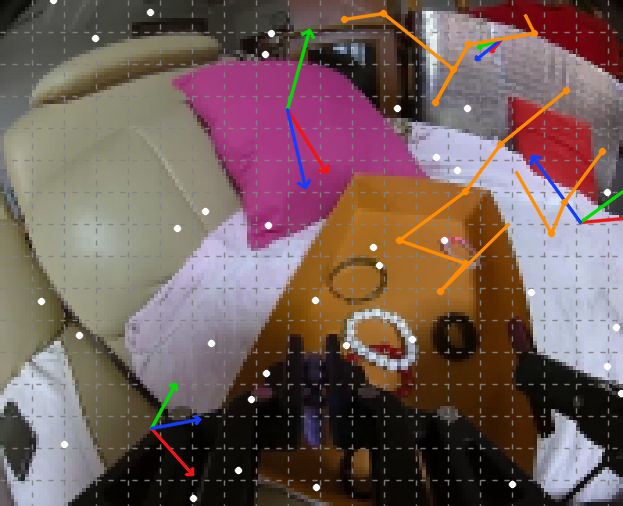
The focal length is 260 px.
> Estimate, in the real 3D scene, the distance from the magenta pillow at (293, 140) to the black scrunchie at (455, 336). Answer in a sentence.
Between the magenta pillow at (293, 140) and the black scrunchie at (455, 336), the distance is 32.2 centimetres.
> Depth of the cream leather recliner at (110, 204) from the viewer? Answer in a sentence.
The estimated depth of the cream leather recliner at (110, 204) from the camera is 28.6 centimetres.
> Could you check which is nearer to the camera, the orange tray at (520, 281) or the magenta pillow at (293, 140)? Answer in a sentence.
Looking at the orange tray at (520, 281) and the magenta pillow at (293, 140), what sits nearer the lens is the orange tray.
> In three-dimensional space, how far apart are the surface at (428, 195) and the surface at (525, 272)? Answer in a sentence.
As the crow flies, the surface at (428, 195) to the surface at (525, 272) is 17.5 centimetres.
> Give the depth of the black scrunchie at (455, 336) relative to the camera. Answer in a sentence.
In camera coordinates, the black scrunchie at (455, 336) has a depth of 20.4 centimetres.
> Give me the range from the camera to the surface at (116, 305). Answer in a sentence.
The surface at (116, 305) sits 28.3 centimetres from the camera.
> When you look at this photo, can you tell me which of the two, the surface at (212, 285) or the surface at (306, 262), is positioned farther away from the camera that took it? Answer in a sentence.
Of the surface at (212, 285) and the surface at (306, 262), the more distant from the viewpoint is the surface at (212, 285).
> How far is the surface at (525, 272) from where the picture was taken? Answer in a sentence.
The surface at (525, 272) is at a depth of 25.6 centimetres.
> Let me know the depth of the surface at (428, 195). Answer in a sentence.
In camera coordinates, the surface at (428, 195) has a depth of 34.3 centimetres.
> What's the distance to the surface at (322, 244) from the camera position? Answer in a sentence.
The camera is separated from the surface at (322, 244) by 26.7 centimetres.
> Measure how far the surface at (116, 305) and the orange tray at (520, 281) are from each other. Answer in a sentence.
The segment joining the surface at (116, 305) and the orange tray at (520, 281) has a length of 46.8 centimetres.
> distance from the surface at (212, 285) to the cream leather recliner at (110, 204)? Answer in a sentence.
Going straight from the surface at (212, 285) to the cream leather recliner at (110, 204) covers 19.5 centimetres.
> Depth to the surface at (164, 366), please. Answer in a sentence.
The range from the camera to the surface at (164, 366) is 24.9 centimetres.
